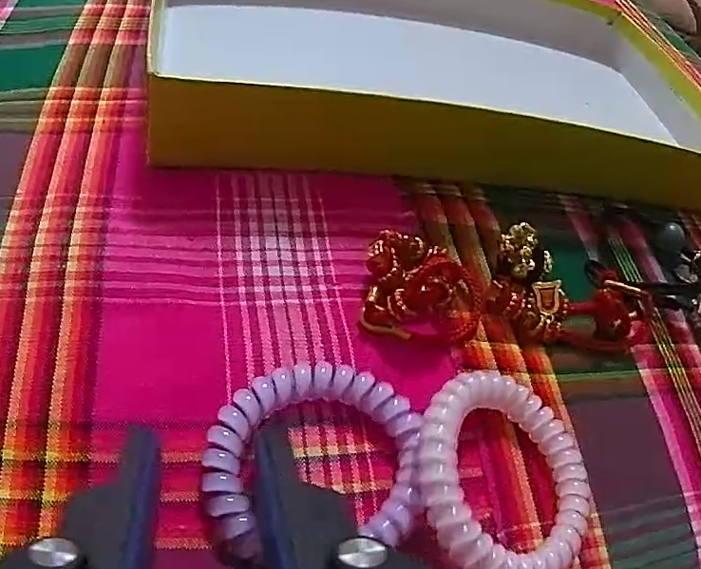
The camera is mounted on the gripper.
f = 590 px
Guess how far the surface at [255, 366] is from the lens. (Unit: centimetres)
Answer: 14.4
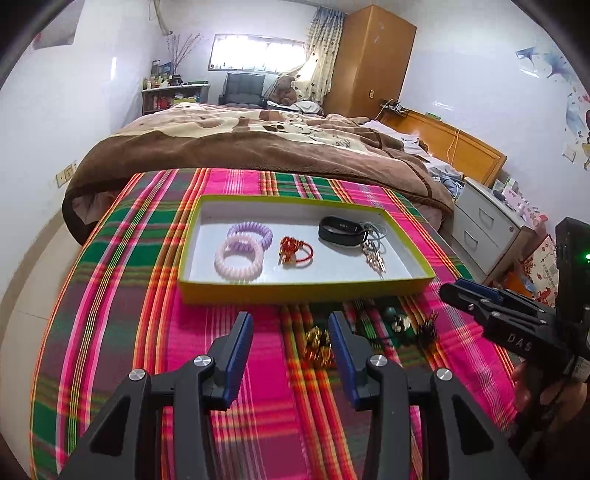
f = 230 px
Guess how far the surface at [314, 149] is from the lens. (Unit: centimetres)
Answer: 85.7
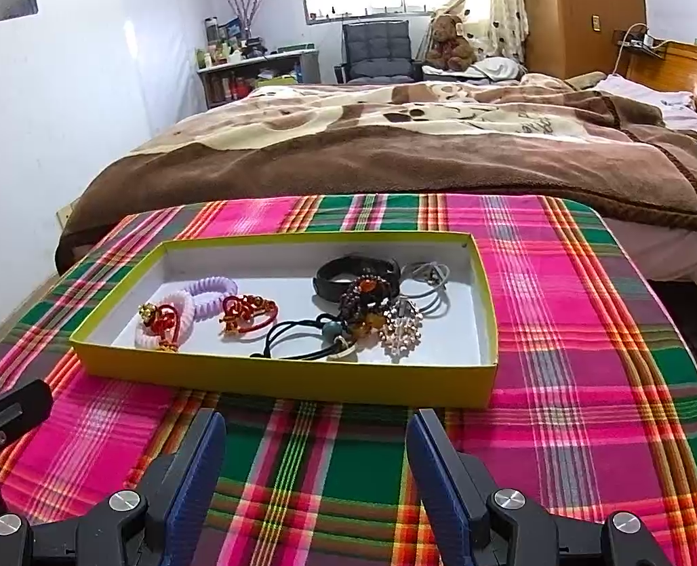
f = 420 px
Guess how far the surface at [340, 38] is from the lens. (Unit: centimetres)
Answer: 263.4
